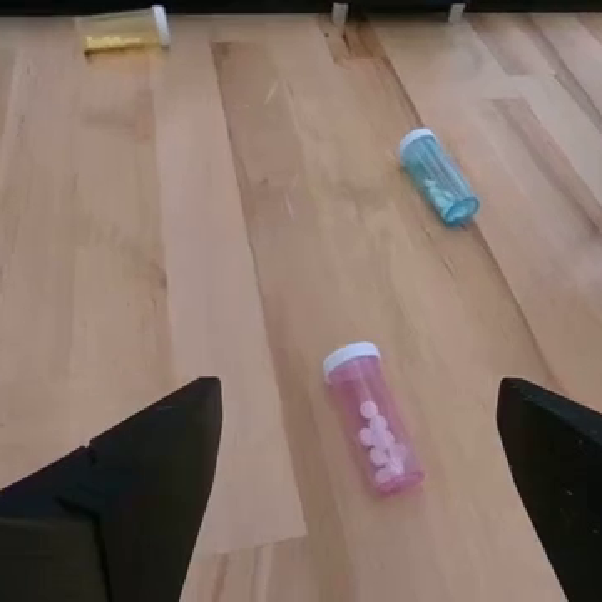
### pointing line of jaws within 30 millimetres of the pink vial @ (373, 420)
No

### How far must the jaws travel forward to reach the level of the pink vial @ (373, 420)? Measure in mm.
112 millimetres

